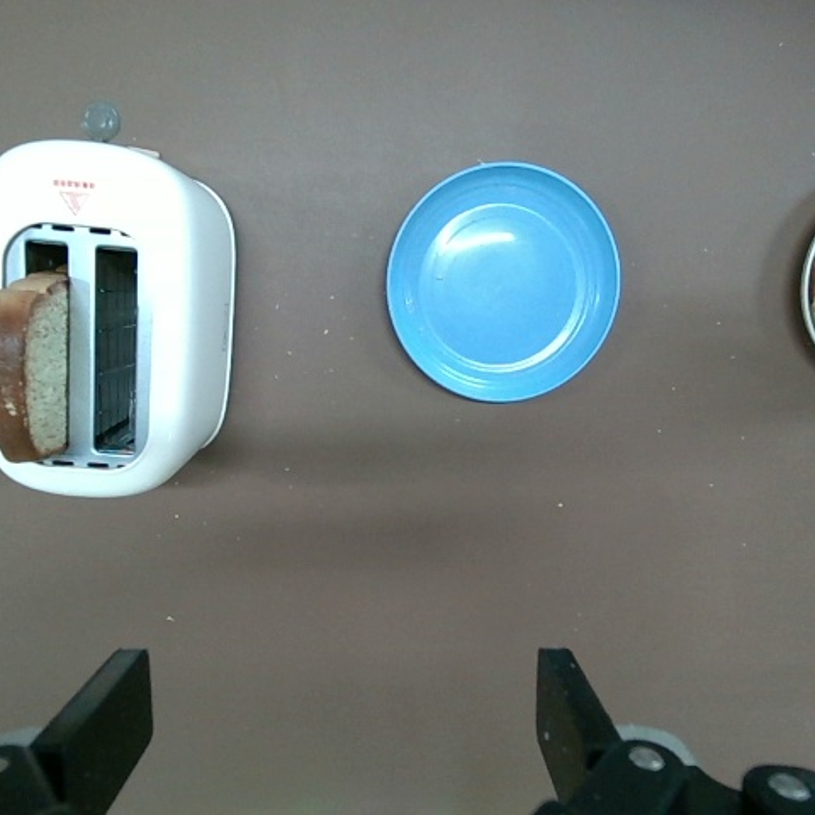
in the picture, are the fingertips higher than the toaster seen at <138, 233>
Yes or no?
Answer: no
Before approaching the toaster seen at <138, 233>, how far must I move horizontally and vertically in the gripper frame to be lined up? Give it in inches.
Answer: 6 inches to the left and 6 inches up
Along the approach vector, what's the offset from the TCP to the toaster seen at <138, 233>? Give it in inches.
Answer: 10 inches
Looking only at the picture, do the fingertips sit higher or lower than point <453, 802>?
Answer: higher
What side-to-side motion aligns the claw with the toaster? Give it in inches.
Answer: 6 inches to the left
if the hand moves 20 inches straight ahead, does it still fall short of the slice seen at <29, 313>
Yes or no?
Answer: no
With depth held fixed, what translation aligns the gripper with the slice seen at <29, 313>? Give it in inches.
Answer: 7 inches to the left and 4 inches up
